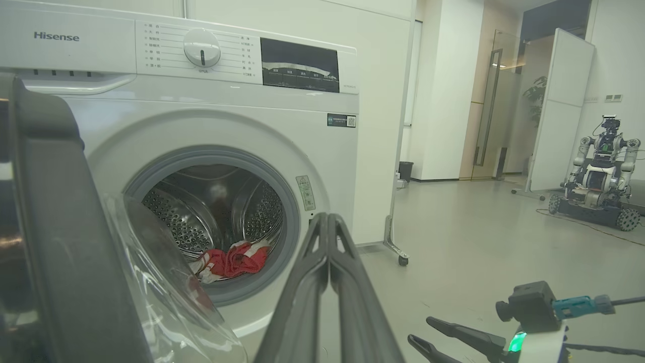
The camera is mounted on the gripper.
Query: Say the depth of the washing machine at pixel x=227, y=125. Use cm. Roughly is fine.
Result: 41 centimeters
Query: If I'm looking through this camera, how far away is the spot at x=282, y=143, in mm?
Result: 453 millimeters
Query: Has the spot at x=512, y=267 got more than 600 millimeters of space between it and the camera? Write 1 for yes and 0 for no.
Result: 1
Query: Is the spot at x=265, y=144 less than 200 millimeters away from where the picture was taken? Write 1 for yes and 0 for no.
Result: 0
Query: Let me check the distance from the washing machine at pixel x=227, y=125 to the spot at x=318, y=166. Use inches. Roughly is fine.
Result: 7 inches
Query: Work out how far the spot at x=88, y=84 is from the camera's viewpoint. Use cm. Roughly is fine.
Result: 33 centimeters
